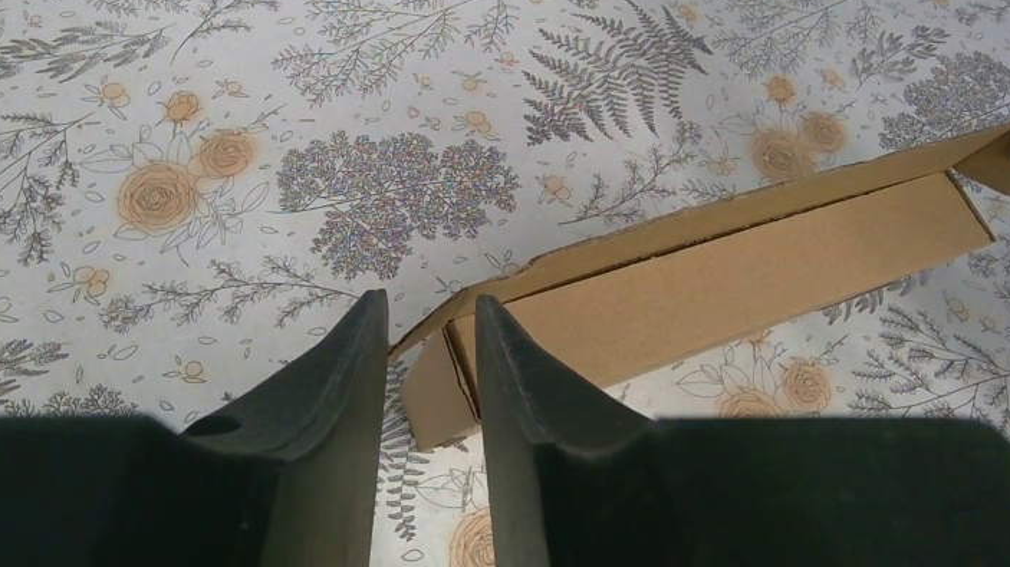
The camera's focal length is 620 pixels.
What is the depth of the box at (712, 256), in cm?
19.6
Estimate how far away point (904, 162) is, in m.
0.206
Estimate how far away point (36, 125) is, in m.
0.323
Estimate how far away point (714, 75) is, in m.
0.406
